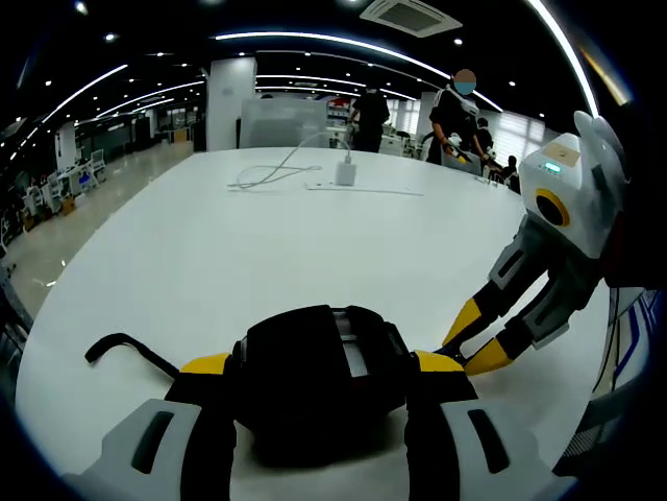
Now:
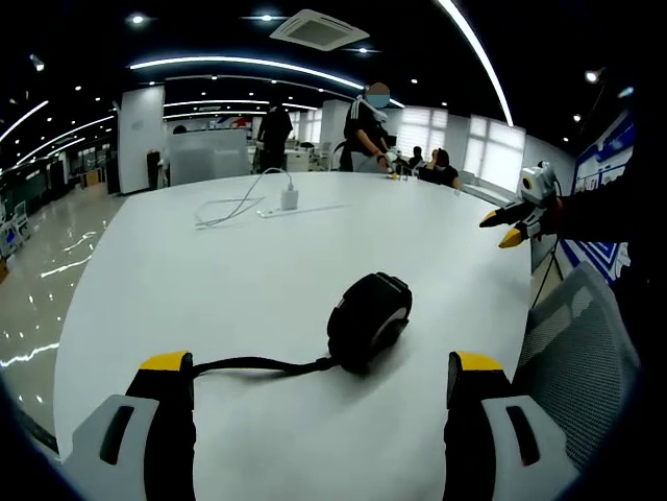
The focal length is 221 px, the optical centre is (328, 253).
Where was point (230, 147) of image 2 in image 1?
[309, 120]
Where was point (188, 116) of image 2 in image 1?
[283, 89]
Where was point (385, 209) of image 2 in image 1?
[462, 208]
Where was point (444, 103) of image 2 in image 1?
[541, 115]
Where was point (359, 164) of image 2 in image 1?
[448, 158]
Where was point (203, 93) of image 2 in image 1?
[298, 68]
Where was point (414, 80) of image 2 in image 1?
[512, 83]
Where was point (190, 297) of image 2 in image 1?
[170, 260]
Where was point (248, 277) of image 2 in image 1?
[241, 251]
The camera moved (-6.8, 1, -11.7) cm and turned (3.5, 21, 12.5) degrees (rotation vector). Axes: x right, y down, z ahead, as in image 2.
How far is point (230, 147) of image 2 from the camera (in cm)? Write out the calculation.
Same point in image 1: (309, 120)
Lens distortion: too large to triangulate
Depth by eye ≈ 99.7 cm
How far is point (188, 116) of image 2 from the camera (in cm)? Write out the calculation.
Same point in image 1: (283, 89)
Lens distortion: too large to triangulate
Depth by eye ≈ 436.3 cm
